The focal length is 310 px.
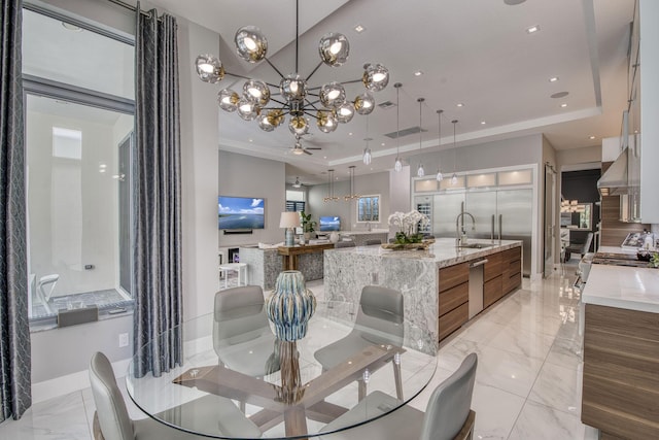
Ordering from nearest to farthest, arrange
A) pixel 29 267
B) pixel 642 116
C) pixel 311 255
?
1. pixel 642 116
2. pixel 29 267
3. pixel 311 255

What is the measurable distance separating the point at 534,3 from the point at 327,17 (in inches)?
74.8

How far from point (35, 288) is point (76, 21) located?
210 centimetres

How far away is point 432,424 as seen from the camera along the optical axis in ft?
2.99

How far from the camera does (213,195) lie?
9.87ft

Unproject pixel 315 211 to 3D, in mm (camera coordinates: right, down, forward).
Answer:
(-663, -393, 14680)

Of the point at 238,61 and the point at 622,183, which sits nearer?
the point at 622,183

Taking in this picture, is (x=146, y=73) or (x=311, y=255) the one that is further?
(x=311, y=255)

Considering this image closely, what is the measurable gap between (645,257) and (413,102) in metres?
3.57

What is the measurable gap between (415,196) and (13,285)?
7730mm

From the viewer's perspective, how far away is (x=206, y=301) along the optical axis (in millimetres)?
2947

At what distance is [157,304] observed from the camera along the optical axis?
2.51 meters

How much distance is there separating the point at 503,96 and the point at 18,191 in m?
5.87

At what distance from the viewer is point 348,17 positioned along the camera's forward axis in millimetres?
3025

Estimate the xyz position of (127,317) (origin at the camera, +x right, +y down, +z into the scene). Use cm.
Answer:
(-170, 82, 259)

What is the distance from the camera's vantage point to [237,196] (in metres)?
8.23

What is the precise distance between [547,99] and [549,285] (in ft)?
11.3

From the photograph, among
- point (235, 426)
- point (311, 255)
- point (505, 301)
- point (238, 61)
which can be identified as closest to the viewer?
point (235, 426)

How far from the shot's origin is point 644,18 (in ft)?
5.20

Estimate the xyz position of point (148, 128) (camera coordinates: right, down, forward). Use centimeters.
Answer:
(-148, -75, 252)

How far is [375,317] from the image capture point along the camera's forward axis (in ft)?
7.67

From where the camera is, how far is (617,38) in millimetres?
3076

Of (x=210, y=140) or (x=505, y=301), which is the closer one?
(x=210, y=140)
